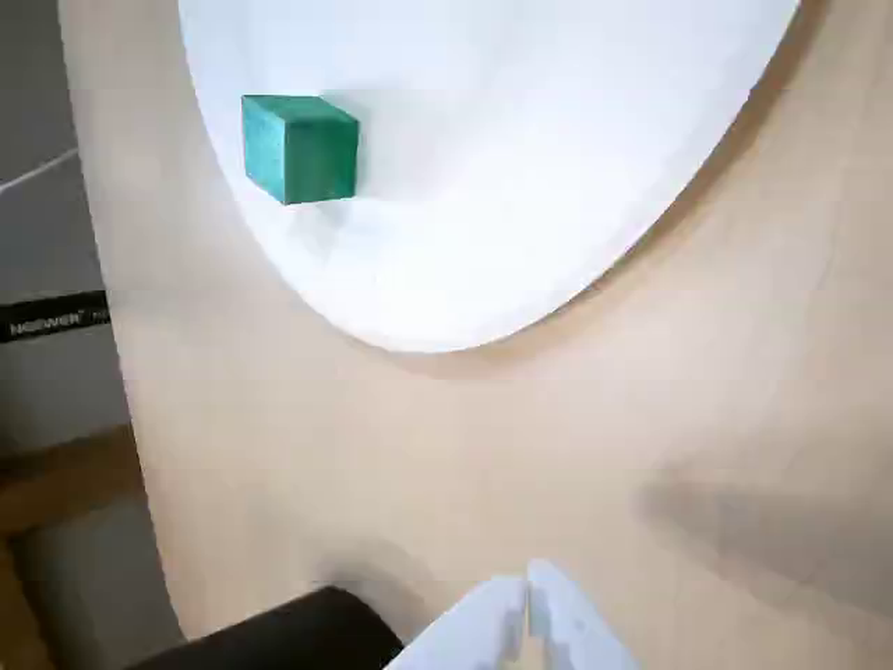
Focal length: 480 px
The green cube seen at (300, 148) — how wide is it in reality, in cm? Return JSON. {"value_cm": 3.0}
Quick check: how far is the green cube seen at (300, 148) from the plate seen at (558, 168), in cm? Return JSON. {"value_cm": 6.4}
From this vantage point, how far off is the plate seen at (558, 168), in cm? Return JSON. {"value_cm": 9.9}
